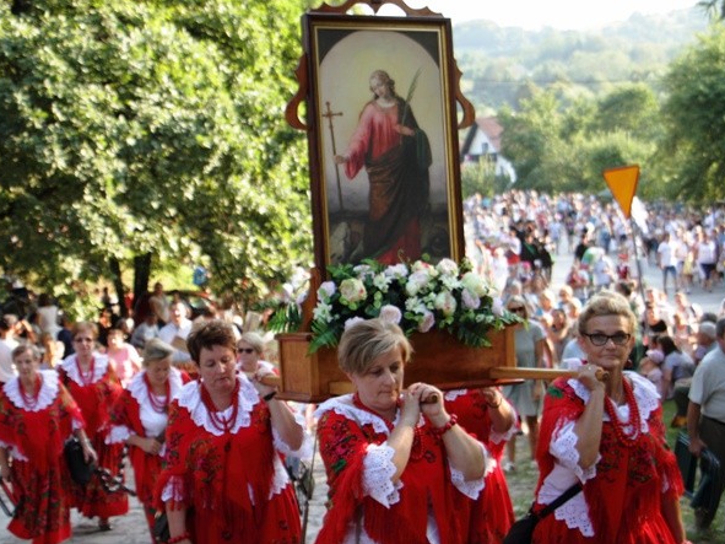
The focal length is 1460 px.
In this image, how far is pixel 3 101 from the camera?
18.8m

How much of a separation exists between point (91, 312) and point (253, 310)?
14.2 m

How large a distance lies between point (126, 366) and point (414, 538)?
10.3 meters

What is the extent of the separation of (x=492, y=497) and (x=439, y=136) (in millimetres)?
1942

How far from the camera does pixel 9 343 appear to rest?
58.8 feet

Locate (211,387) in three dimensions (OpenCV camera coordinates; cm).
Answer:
(-80, 61, 773)

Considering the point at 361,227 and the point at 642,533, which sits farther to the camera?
the point at 361,227

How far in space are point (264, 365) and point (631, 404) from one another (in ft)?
7.99

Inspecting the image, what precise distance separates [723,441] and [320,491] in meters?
5.05

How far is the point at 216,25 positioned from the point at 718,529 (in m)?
13.4

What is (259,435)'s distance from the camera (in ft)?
25.3

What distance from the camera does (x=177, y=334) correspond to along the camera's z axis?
18319 mm

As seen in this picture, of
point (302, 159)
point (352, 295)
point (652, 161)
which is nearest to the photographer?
point (352, 295)

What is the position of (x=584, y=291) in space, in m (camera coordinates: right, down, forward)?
(5.01, 0.44, 32.99)

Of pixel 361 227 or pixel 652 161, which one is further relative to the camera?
pixel 652 161

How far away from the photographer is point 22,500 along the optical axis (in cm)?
1187

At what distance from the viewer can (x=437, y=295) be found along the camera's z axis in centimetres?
689

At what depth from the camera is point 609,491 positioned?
6.12m

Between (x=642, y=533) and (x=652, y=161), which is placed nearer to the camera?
(x=642, y=533)

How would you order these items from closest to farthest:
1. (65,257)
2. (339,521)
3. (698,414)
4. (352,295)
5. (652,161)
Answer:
(339,521)
(352,295)
(698,414)
(65,257)
(652,161)

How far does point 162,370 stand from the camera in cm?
1046

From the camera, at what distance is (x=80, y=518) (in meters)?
14.0

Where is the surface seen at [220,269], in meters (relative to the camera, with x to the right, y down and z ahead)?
(-2.21, -0.04, 22.69)
